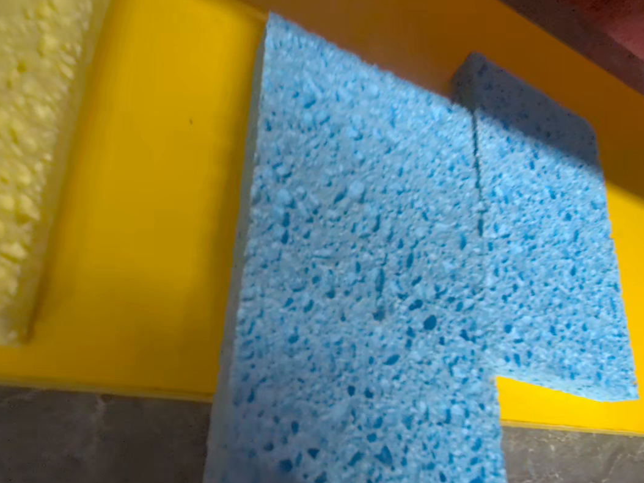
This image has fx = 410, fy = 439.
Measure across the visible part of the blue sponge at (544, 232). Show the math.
Physical size ≈ 12.0 cm
Edges: (526, 83), (565, 391)
Size in the image = √((565 − 526)² + (391 − 83)²) = 310 px
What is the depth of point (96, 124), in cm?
10.2
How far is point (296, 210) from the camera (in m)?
0.104
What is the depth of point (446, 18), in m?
0.184
